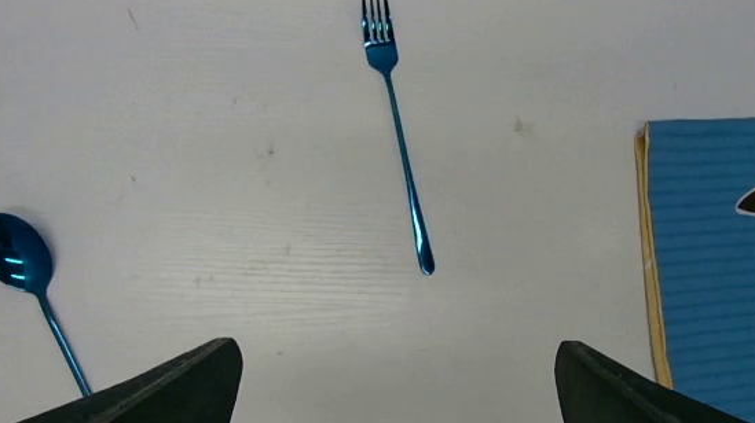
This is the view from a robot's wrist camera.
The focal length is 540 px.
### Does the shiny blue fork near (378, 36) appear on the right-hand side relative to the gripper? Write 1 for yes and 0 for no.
0

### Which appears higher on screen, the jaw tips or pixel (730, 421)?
The jaw tips.

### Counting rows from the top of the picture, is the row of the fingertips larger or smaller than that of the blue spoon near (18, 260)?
Larger.

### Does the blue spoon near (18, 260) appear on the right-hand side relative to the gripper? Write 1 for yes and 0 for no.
0

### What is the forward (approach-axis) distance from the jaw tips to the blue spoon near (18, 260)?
14.3 cm forward.

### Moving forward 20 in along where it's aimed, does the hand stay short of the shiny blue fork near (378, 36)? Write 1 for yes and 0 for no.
0

